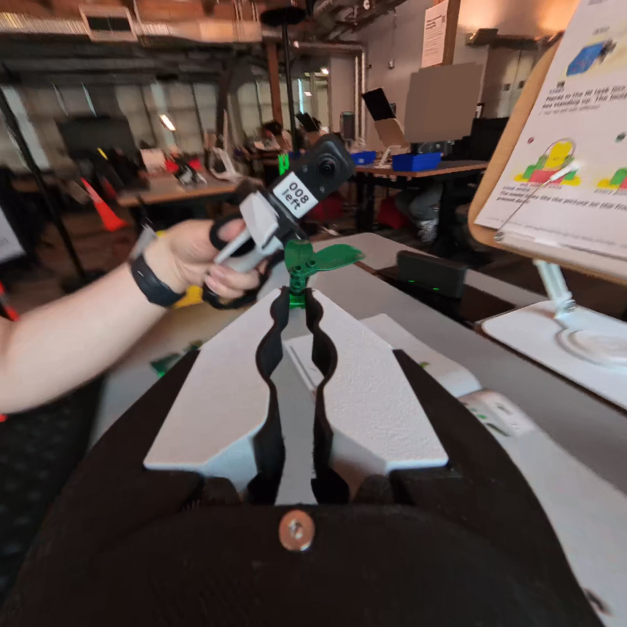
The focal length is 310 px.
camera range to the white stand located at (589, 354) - 37.9 centimeters.
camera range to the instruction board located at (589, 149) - 32.1 centimeters.
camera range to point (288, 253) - 16.3 centimeters.
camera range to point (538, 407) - 32.5 centimeters.
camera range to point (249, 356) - 9.2 centimeters.
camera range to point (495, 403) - 31.9 centimeters.
